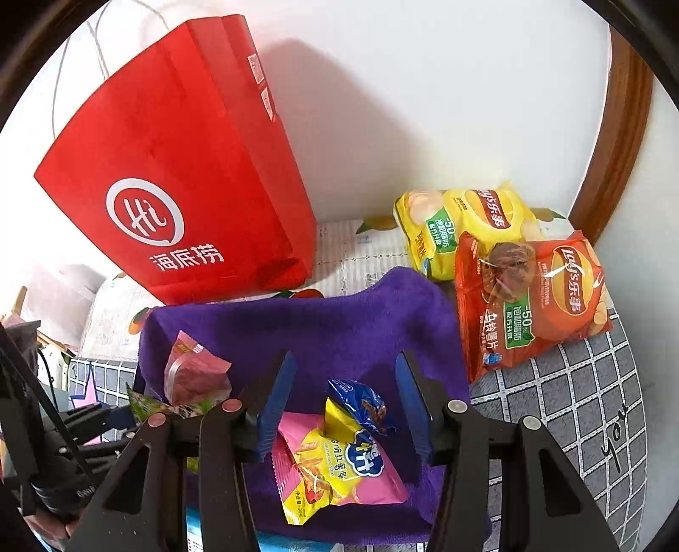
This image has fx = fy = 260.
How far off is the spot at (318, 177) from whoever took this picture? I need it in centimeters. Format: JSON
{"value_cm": 29.4}
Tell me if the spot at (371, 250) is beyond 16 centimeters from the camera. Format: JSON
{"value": true}
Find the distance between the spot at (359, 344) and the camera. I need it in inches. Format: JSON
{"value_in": 9.2}
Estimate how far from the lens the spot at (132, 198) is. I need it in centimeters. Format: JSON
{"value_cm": 14.9}
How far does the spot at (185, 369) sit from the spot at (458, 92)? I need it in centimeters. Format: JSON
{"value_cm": 38.6}
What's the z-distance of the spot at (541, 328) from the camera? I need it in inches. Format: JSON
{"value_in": 7.0}
